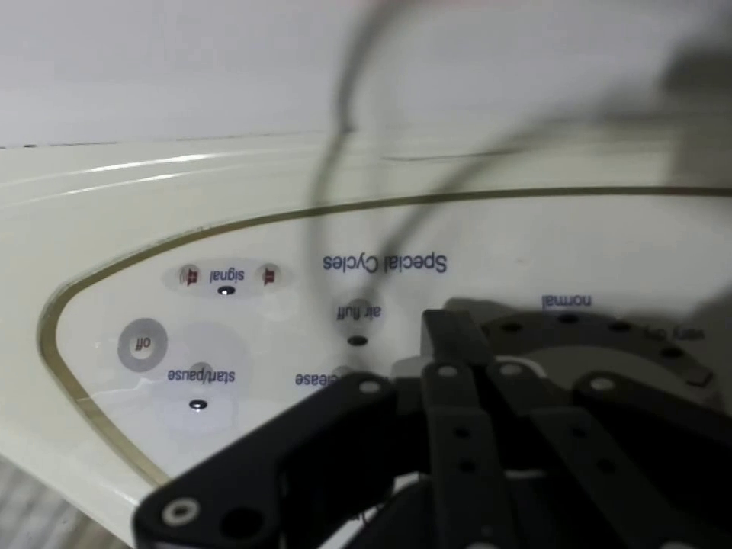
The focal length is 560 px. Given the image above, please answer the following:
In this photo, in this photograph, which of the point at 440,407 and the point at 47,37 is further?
the point at 47,37

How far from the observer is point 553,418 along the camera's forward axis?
102mm

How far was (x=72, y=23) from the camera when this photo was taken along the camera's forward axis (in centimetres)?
18.3

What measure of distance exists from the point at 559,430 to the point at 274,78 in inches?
5.79

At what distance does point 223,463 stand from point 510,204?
5.22 inches

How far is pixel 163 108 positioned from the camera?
0.20m

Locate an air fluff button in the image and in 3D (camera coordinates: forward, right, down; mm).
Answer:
(359,313), at (186, -2, 13)

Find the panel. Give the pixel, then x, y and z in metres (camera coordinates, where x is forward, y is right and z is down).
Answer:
(287, 236), at (0.197, -0.028, -0.013)

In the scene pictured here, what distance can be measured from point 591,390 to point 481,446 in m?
0.04

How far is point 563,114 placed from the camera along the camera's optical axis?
0.624 feet

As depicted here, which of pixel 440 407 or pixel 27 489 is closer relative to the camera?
pixel 440 407

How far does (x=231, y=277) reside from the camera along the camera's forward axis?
19.6 centimetres

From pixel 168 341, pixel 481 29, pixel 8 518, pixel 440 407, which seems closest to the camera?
pixel 440 407

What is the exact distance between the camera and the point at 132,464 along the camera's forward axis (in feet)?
0.60

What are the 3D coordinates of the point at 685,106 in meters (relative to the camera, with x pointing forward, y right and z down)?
(0.183, 0.103, -0.054)

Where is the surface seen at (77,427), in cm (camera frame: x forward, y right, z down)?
(19.0, -10.0, 5.3)

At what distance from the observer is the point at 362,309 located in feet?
0.61

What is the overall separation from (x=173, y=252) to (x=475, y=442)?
0.14m

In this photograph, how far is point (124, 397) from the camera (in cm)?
19.0
